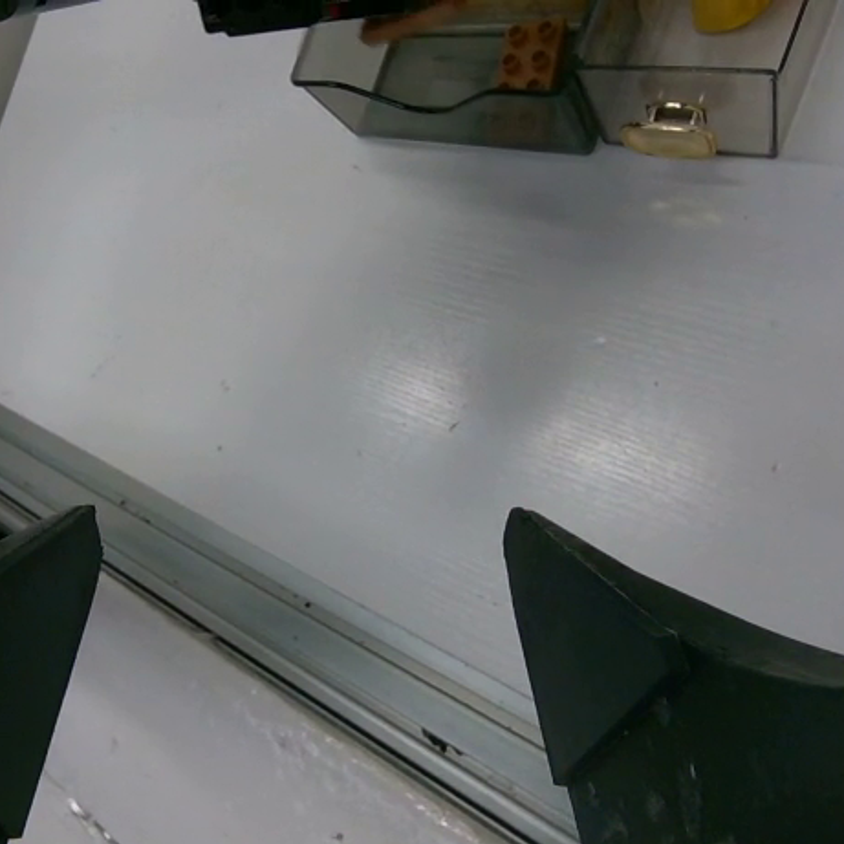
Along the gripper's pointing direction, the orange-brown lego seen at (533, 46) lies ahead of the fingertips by 318 mm.
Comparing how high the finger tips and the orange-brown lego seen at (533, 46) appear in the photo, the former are lower.
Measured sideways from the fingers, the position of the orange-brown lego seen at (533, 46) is 113 mm right.
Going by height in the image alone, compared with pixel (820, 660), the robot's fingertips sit higher.
